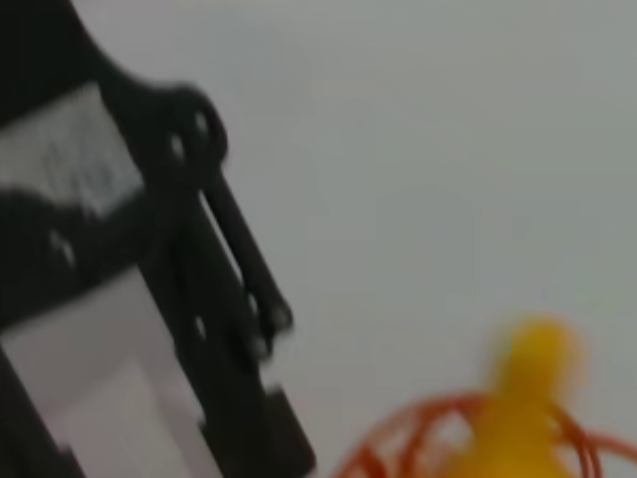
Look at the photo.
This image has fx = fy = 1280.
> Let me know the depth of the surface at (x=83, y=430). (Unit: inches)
Approximately 11.1 inches.
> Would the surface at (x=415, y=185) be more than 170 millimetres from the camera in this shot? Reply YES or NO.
YES.
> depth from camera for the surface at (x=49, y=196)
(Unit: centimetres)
Close to 21.9 centimetres.
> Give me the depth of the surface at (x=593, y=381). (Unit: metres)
It's 0.359 metres away.
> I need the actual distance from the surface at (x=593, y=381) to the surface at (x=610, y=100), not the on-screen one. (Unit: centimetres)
Straight line: 12.5 centimetres.
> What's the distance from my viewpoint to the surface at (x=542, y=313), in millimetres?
Looks like 365 millimetres.
